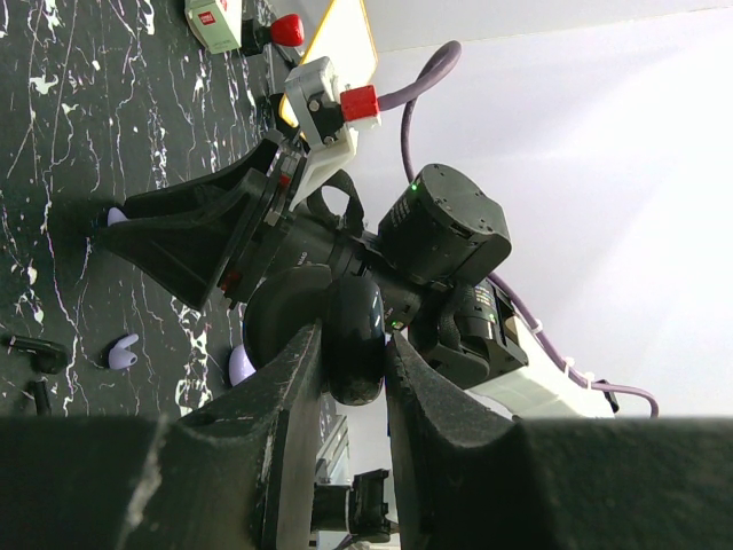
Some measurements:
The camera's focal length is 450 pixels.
Query: distance from camera to point (x=669, y=312), in centimeters?
Result: The depth at point (x=669, y=312) is 80.7 cm.
Query: Give me the depth of point (x=540, y=33). In centimeters, please.
Result: From the lens, point (x=540, y=33) is about 85.0 cm away.
Query: Guess how far point (x=283, y=42) is from the lens. In centimeters, please.
Result: From the lens, point (x=283, y=42) is about 55.5 cm away.
Query: Estimate how far from the lens point (x=330, y=120) is. In centimeters, please.
Result: From the lens, point (x=330, y=120) is about 23.1 cm away.
Query: Point (x=278, y=53) — depth, in centimeters?
Result: Point (x=278, y=53) sits 70.4 cm from the camera.
